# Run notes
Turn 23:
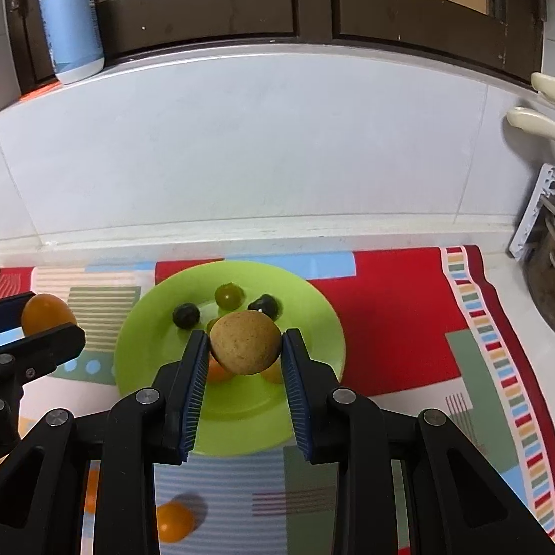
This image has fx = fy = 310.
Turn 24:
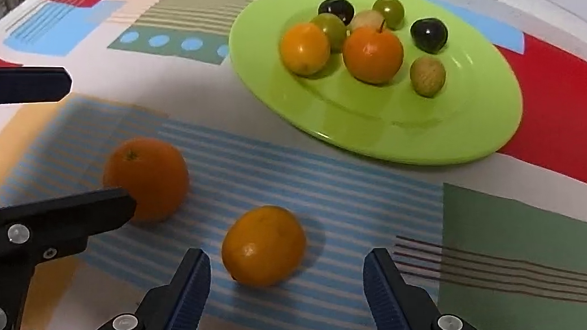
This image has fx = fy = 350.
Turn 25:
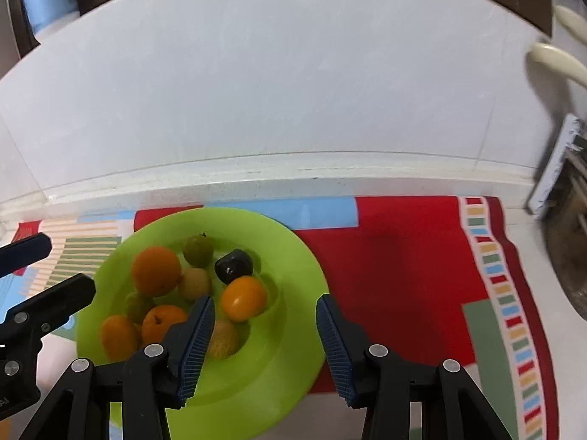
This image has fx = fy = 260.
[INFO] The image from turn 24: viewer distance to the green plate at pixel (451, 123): 8 in
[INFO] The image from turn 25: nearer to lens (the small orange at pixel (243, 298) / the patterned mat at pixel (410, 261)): The small orange
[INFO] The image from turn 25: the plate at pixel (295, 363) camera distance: 6 in
